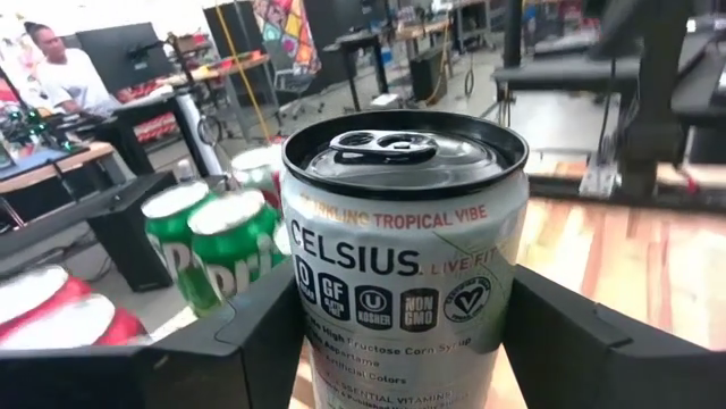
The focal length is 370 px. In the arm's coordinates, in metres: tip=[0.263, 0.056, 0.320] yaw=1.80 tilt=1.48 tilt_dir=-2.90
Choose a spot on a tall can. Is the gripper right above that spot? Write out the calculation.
Tall can: at (406, 189)
Where the gripper would land: (400, 271)
Gap right in the picture ≈ 0.004 m
Gap up in the picture ≈ -0.033 m (measured in the arm's xy plane; from this camera angle, the point appears above the landing spot)
Picture right, in the arm's axes = (cos(yaw), sin(yaw)) = (cos(1.80), sin(1.80)) = (-0.227, 0.974)
Picture up, in the arm's axes = (-sin(yaw), cos(yaw)) = (-0.974, -0.227)
Move = gap right × picture right + gap up × picture up = 0.004 × (-0.227, 0.974) + (-0.033) × (-0.974, -0.227) = (0.031, 0.011) m
Target = tip + move = (0.263, 0.056) + (0.031, 0.011) = (0.294, 0.067) m
Length of the move = √(0.031² + 0.011²) = 0.033 m
Lined up (within 0.02 m)? 0.033 ≥ 0.02, so no
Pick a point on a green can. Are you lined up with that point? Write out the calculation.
Green can: at (170, 206)
Where the gripper would land: (400, 271)
Gap right in the picture ≈ -0.175 m
Gap up in the picture ≈ 0.174 m
Picture right, in the arm's axes = (cos(yaw), sin(yaw)) = (cos(1.80), sin(1.80)) = (-0.227, 0.974)
Picture up, in the arm's axes = (-sin(yaw), cos(yaw)) = (-0.974, -0.227)
Move = gap right × picture right + gap up × picture up = -0.175 × (-0.227, 0.974) + 0.174 × (-0.974, -0.227) = (-0.130, -0.210) m
Target = tip + move = (0.263, 0.056) + (-0.130, -0.210) = (0.133, -0.154) m
Length of the move = √((-0.130)² + (-0.210)²) = 0.247 m
Lined up (within 0.02 m)? 0.247 ≥ 0.02, so no
